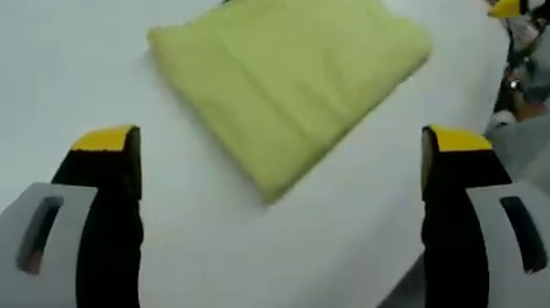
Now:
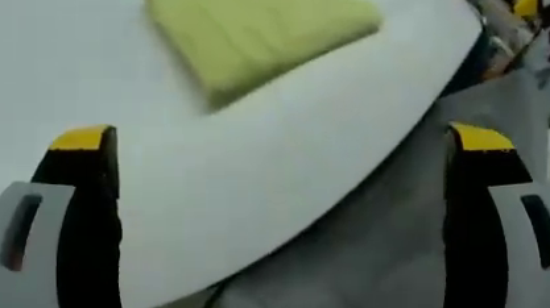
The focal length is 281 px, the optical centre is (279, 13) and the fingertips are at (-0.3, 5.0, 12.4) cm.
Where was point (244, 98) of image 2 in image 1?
[299, 180]
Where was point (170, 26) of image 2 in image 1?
[193, 93]
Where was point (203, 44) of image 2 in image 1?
[244, 119]
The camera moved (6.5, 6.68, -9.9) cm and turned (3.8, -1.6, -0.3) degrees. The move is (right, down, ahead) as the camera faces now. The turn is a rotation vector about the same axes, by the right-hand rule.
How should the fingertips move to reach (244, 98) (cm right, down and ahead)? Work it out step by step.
In image 1: (299, 180)
Lens distortion: too large to triangulate
Estimated depth ≈ 30.6 cm
Right of the camera ≈ -4.0 cm
Down from the camera ≈ 9.6 cm
Offset = (right, down, depth) - fingertips = (-4.0, 9.6, 30.6) - (-0.3, 5.0, 12.4) = (-3.7, 4.6, 18.2) cm
Would the fingertips close on that exact spot? no
